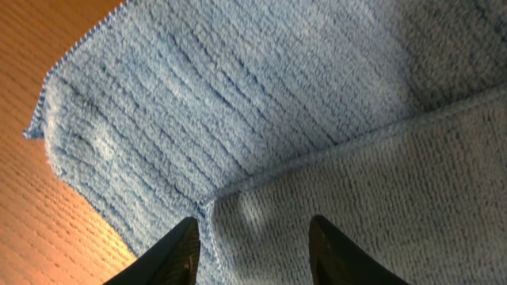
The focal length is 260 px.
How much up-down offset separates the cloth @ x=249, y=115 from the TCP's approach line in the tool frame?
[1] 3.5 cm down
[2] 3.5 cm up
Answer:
2
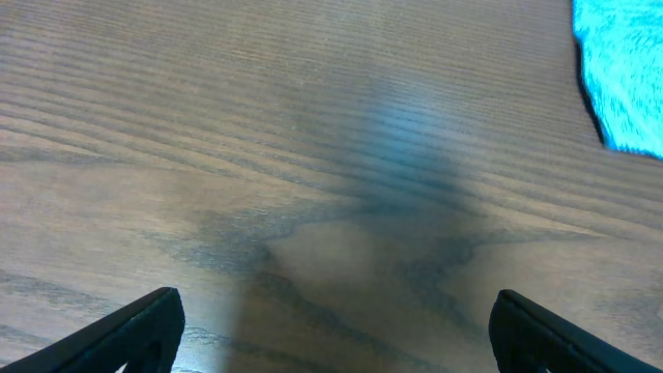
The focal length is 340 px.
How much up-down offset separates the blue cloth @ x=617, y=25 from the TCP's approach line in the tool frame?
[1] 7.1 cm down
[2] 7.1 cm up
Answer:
2
